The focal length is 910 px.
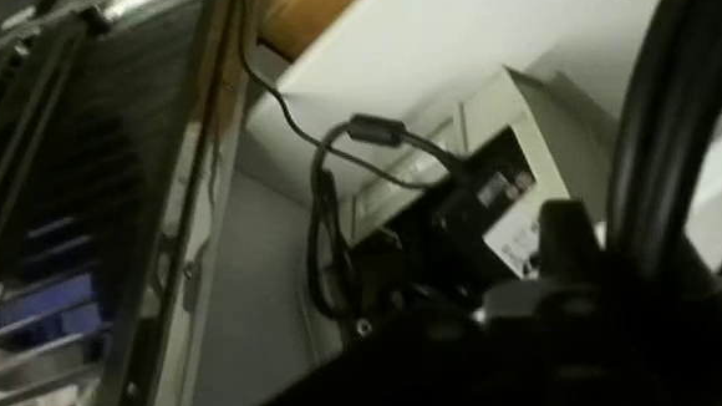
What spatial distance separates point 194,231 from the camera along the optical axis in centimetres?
57.4

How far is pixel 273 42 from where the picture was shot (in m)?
0.75

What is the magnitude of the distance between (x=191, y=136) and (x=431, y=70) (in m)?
0.16

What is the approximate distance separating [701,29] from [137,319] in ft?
1.38

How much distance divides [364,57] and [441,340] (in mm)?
519

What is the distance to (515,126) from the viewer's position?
1.812 ft

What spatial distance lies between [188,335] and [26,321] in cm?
13.3

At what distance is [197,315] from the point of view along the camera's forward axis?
539 millimetres

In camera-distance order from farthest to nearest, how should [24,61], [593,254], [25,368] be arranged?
[24,61] > [25,368] > [593,254]

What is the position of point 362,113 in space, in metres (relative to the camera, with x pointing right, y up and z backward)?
(0.002, 0.058, -0.596)

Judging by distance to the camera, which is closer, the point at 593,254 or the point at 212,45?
the point at 593,254

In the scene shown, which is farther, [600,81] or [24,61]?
[24,61]

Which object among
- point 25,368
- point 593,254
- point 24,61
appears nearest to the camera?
point 593,254

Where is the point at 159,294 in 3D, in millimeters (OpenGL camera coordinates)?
(-112, -52, -533)

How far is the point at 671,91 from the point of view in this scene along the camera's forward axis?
13.1 centimetres

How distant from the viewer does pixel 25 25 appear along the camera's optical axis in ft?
2.90

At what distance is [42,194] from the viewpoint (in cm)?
70.6

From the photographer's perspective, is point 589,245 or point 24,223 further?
point 24,223

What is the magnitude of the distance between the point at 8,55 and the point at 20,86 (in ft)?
0.21

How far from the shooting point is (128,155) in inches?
26.74

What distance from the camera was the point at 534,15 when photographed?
23.00 inches

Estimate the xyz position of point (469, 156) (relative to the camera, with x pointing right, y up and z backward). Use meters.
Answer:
(0.069, 0.029, -0.573)

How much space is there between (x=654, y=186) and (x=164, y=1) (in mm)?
752
